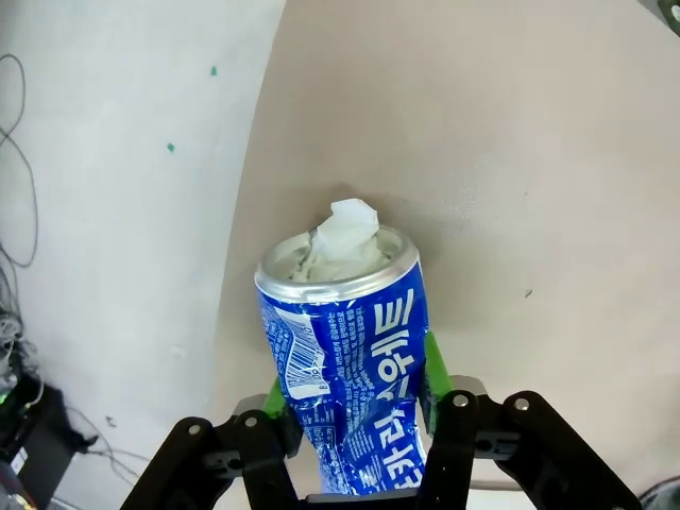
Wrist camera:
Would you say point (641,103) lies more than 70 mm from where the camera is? Yes.
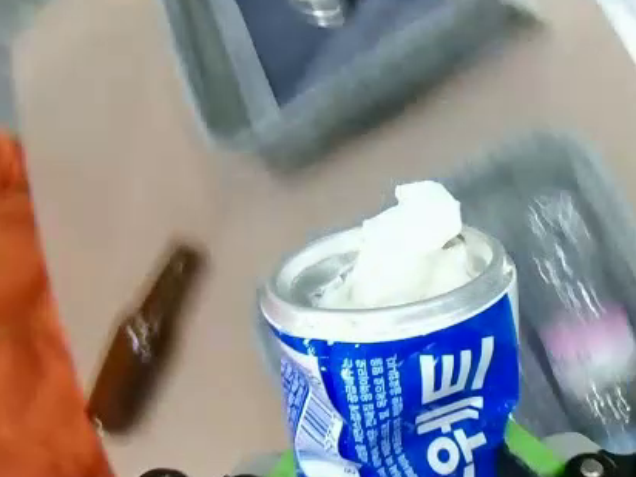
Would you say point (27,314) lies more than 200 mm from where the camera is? Yes.
